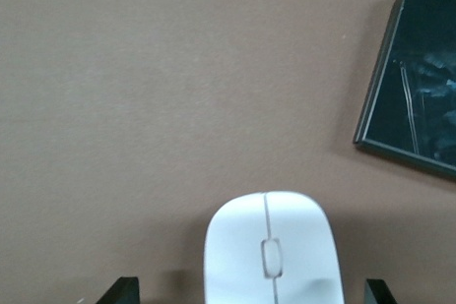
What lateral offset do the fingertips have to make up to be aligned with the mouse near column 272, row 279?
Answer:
Right 0.8 centimetres.
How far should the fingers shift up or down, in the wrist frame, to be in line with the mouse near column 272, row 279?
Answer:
Up 0.8 centimetres.
